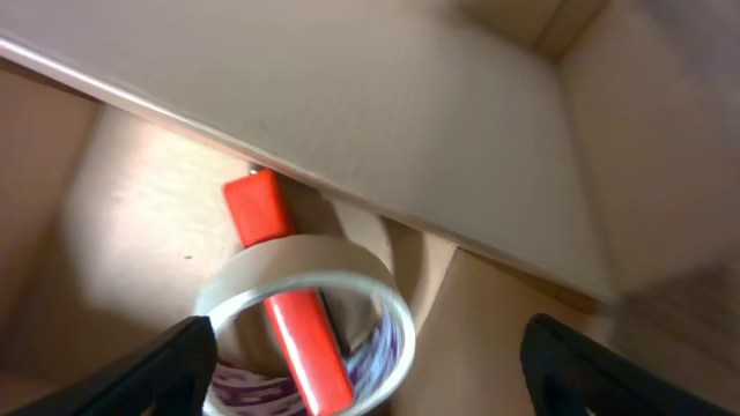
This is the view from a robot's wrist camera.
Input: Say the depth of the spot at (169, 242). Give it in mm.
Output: 178 millimeters
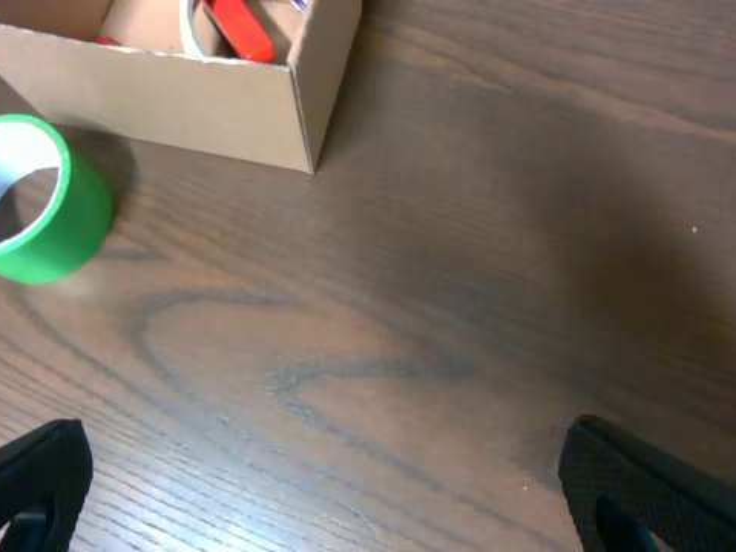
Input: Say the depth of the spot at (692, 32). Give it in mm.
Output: 345 millimeters
